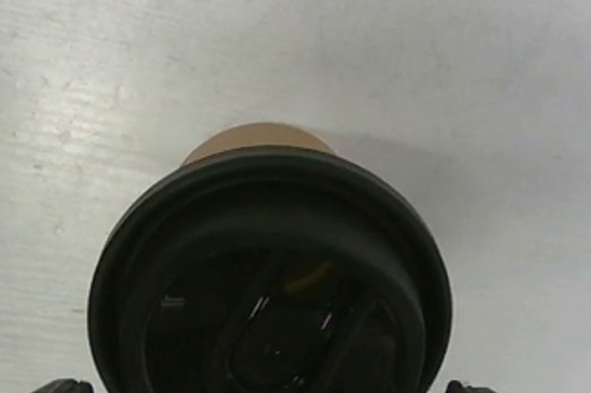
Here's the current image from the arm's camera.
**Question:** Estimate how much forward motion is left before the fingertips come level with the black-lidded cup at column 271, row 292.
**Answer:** Looks like 1.3 centimeters.

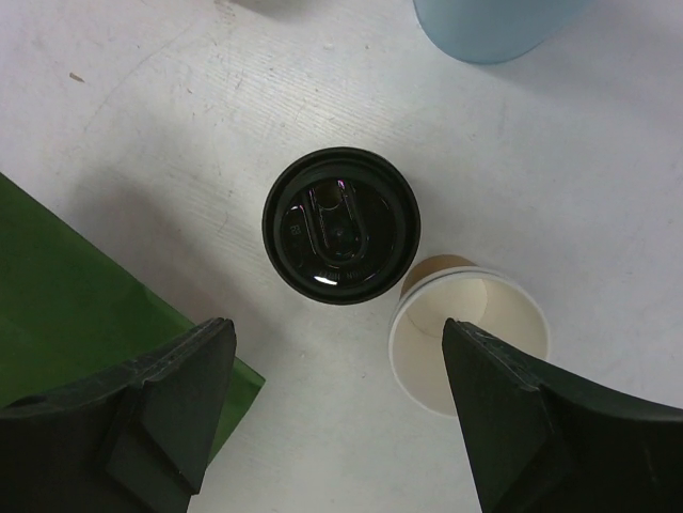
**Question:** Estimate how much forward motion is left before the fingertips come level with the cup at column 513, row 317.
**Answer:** Looks like 5.0 centimeters.

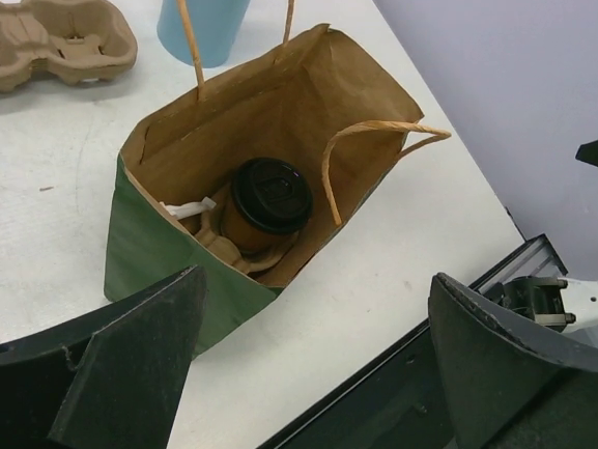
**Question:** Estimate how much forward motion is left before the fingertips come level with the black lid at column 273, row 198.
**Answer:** Looks like 19.6 centimeters.

